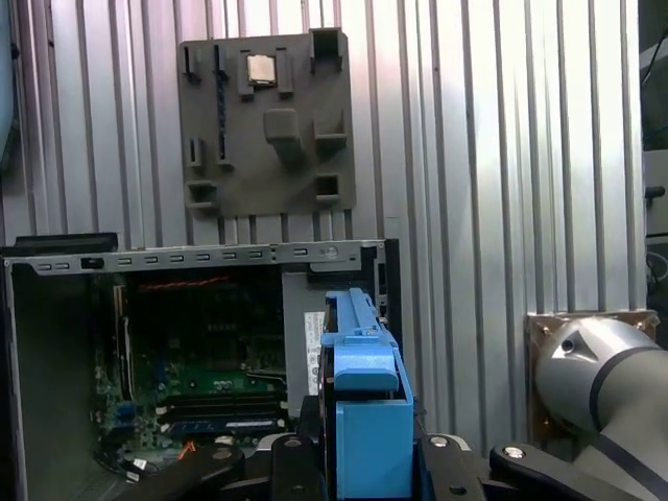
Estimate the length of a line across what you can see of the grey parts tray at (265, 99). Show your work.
True span ≈ 21.7 cm
Edge pixels: (261, 37), (271, 213)
Span in the image = sqrt((271 - 261)^2 + (213 - 37)^2) = 176 px
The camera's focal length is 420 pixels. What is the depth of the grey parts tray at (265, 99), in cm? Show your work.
Depth = focal length * true span / span in the image = 420 * 21.7 / 176 = 51.8 cm
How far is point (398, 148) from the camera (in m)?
0.52
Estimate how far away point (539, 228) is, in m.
0.52
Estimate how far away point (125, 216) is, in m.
0.52
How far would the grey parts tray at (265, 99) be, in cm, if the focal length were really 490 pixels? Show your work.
Depth = focal length * true span / span in the image = 490 * 21.7 / 176 = 60.4 cm
